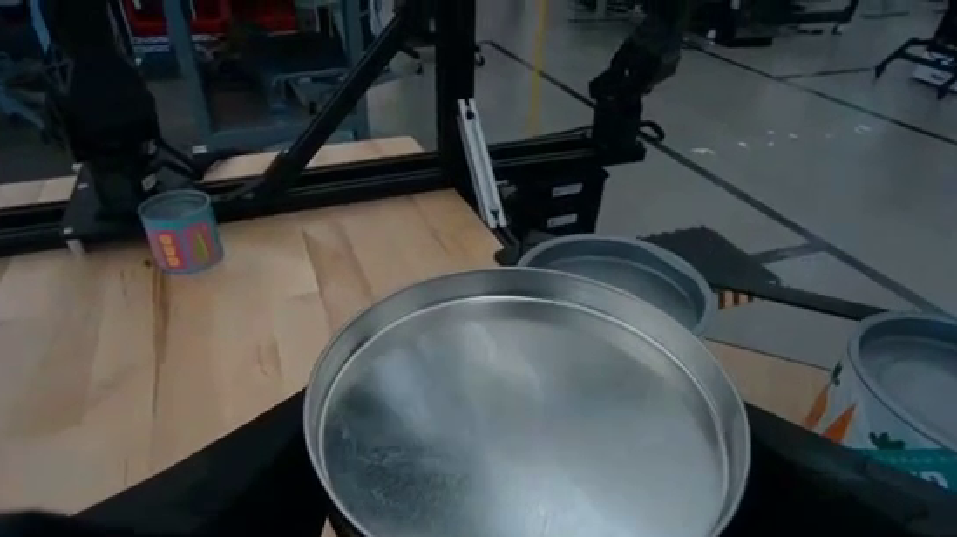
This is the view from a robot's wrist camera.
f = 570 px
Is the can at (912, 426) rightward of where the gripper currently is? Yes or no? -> yes
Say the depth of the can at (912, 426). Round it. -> approximately 6 in
